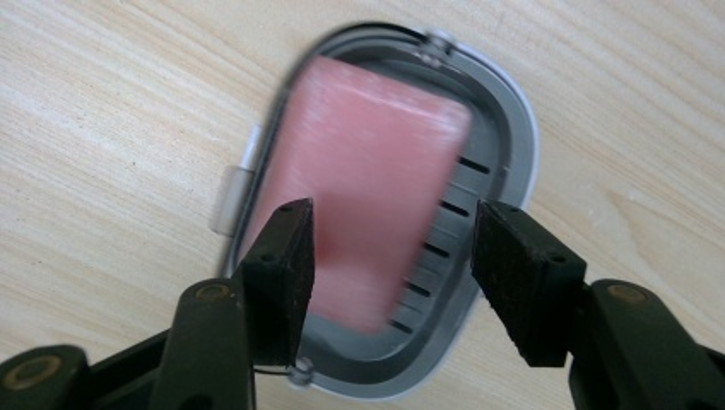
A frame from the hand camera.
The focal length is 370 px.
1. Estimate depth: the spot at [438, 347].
Around 0.172 m.
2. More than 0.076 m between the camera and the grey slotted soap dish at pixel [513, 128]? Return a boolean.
True
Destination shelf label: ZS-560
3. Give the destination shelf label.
ZS-560
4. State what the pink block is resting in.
A grey slotted tray.
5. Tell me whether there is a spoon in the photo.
No, there isn't.
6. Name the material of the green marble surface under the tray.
It's light wood grain, not green marble.
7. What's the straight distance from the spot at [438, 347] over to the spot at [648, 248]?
Around 0.118 m.
